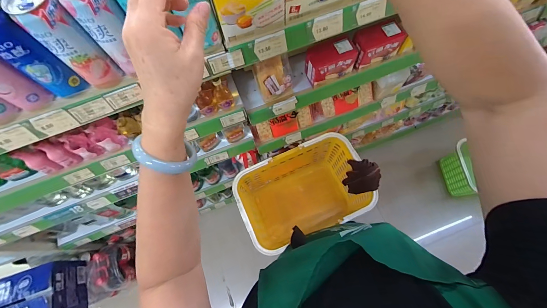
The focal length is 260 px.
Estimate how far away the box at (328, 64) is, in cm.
64.5
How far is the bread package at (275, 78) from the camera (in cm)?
64.5
